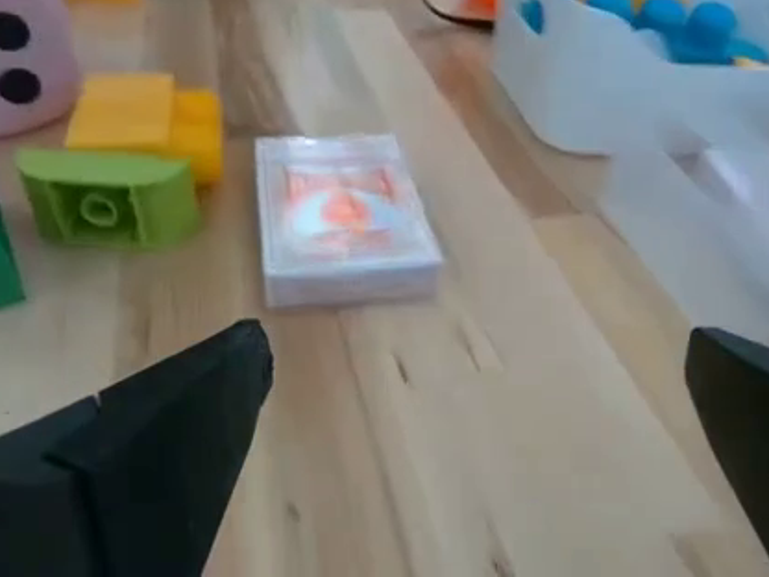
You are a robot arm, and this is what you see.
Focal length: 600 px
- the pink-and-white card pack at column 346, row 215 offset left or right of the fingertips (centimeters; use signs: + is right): -4.2
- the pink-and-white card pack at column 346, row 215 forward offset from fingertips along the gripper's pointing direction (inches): 5.3
